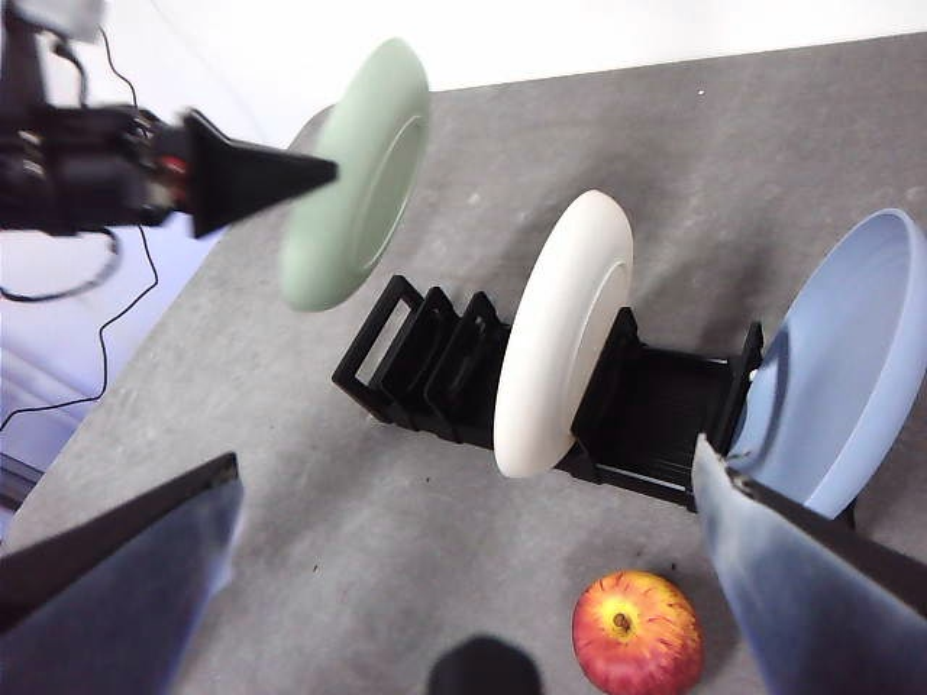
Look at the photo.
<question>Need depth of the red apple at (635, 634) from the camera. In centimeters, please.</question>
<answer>about 5.5 centimetres</answer>
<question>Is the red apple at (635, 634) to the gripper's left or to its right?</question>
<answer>right</answer>
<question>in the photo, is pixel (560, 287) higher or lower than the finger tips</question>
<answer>higher</answer>
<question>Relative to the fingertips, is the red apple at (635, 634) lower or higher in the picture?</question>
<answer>lower</answer>
